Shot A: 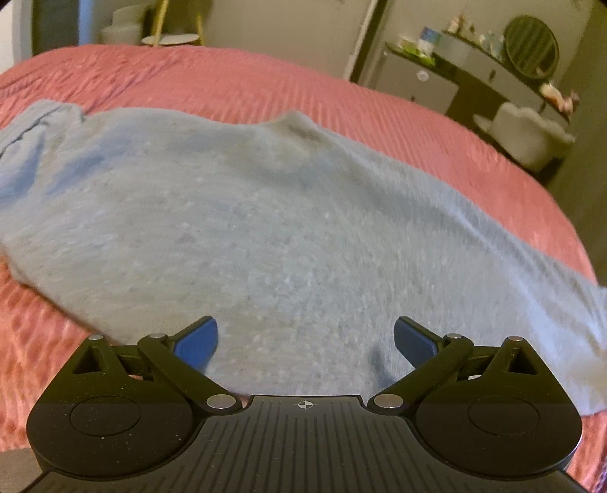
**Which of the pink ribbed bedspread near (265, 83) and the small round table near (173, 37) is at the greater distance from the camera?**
The small round table

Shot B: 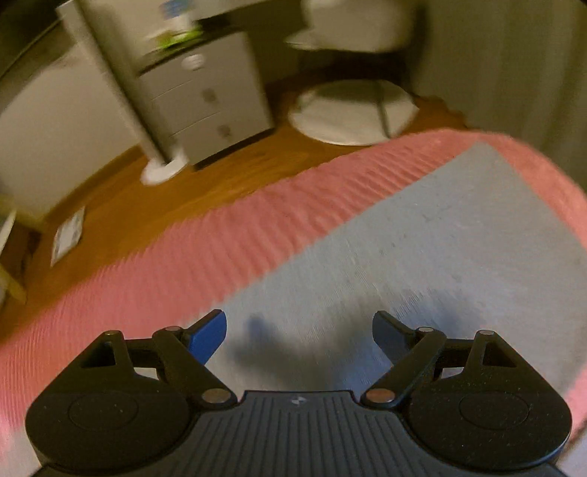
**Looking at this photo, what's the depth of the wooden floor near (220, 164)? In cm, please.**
Approx. 125.9 centimetres

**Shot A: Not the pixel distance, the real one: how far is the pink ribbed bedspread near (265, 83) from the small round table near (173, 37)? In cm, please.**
Approx. 157.5 centimetres

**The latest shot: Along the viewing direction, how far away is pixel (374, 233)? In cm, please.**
Approx. 24.3 centimetres

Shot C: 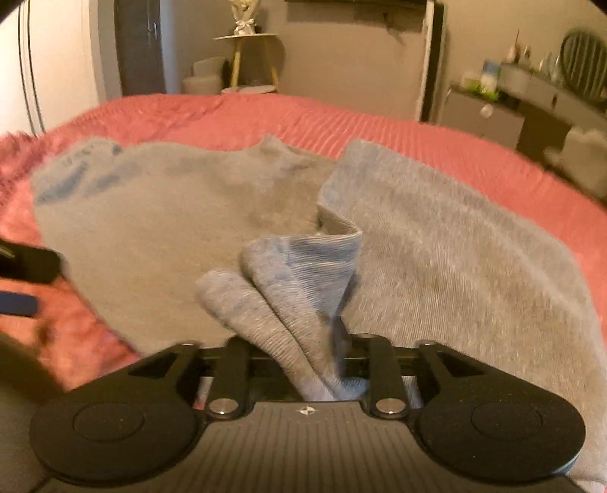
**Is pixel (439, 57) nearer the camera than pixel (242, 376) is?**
No

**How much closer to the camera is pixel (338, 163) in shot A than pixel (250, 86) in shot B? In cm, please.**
69.3 centimetres

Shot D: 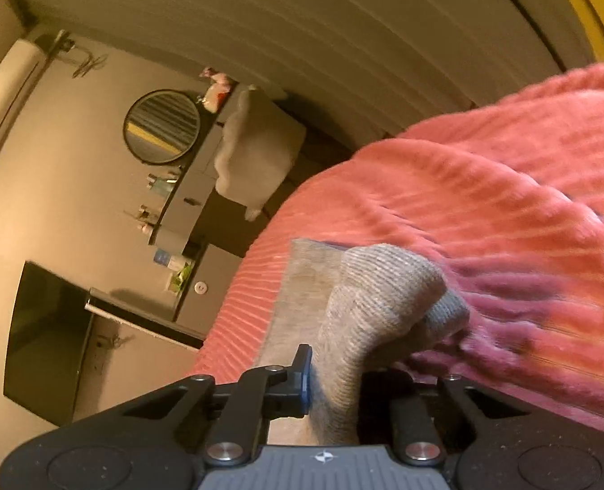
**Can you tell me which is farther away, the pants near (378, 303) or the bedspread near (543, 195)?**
The bedspread

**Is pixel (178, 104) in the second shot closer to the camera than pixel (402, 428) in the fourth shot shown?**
No

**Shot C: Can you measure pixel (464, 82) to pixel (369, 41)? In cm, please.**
Approx. 63.5 centimetres

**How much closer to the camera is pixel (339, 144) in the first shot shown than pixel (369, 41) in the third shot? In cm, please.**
107.8 centimetres

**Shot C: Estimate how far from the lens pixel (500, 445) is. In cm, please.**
Approx. 3.8 centimetres

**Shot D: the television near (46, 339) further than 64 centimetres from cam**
Yes

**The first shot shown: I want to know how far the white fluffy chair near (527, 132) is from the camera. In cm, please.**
Approx. 88.2 centimetres

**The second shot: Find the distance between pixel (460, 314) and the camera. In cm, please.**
Approx. 18.9 centimetres

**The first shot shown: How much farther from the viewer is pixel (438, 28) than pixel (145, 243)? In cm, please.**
Approx. 87.8 centimetres

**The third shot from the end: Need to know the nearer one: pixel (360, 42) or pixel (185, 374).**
Pixel (185, 374)

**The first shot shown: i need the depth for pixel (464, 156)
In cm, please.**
Approx. 40.0 centimetres

